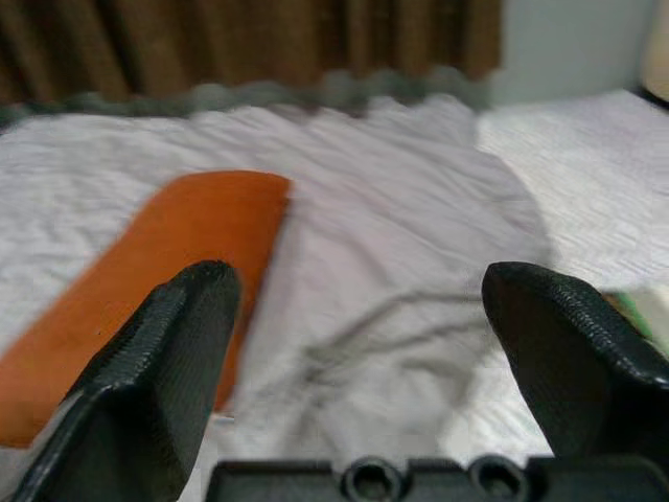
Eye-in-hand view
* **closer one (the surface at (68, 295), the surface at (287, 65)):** The surface at (68, 295).
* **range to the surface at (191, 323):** 7.3 centimeters.
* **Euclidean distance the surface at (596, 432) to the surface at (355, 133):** 92.8 centimeters.
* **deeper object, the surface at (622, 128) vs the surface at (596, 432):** The surface at (622, 128).
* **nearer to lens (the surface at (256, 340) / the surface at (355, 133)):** The surface at (256, 340).
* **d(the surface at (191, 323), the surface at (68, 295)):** 45.7 centimeters.
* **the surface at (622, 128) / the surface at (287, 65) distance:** 74.8 centimeters.
